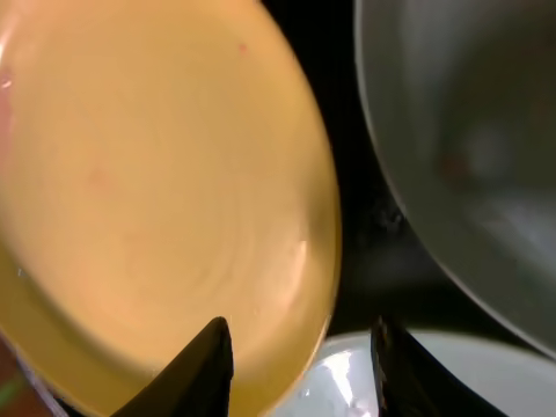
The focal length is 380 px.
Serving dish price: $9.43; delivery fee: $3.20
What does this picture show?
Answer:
It shows a close-up of yellowish, grey and white rounded dishes on a dark background, with two black gripper fingertips at the bottom.
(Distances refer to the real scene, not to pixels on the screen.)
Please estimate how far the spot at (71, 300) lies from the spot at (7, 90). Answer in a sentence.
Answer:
The spot at (71, 300) and the spot at (7, 90) sit about 9.9 cm from each other.
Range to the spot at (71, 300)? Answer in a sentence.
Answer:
From the viewpoint of this photo, the spot at (71, 300) is 18.6 cm away.
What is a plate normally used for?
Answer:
A plate is normally used for holding or serving food.
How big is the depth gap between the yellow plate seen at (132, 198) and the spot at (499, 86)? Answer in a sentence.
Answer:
Measured from the camera, the yellow plate seen at (132, 198) sits behind the spot at (499, 86) by 5.6 cm.
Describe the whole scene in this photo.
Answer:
A glossy pale yellow-orange dish fills the left side of the view, with a grey rounded dish at the upper right and a white one at the lower right. They sit close together against a dark background. Two black gripper fingers reach in from the bottom edge.
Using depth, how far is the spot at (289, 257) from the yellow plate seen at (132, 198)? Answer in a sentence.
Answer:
Measured point to point, the spot at (289, 257) and the yellow plate seen at (132, 198) are 7.1 cm apart.
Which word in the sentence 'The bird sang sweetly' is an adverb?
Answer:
The adverb is 'sweetly'.
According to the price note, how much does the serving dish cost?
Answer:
The serving dish costs $9.43.
